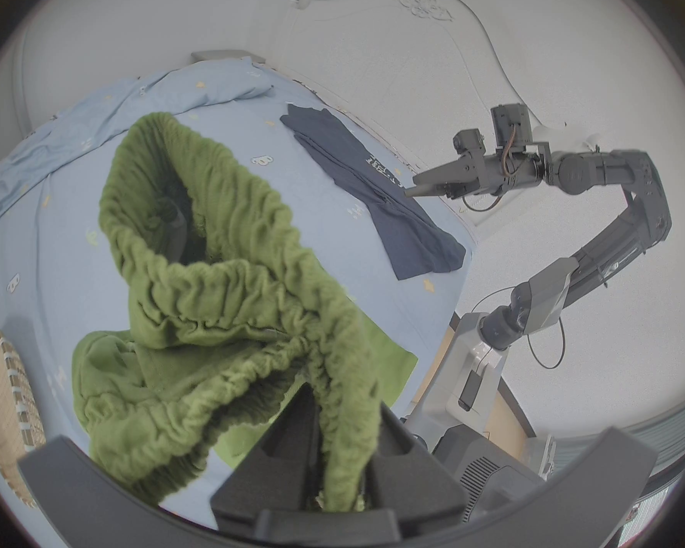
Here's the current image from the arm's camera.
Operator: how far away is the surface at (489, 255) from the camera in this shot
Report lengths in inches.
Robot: Approximately 28.3 inches.
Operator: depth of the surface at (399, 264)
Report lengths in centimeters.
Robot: 42.6 centimeters or so.
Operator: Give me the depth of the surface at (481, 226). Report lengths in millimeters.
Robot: It's roughly 684 millimeters from the lens.
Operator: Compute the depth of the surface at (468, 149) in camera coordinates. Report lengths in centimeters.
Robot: It's 20.0 centimeters away.
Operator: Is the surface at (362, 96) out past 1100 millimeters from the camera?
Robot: no
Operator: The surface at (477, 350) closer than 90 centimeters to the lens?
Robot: yes
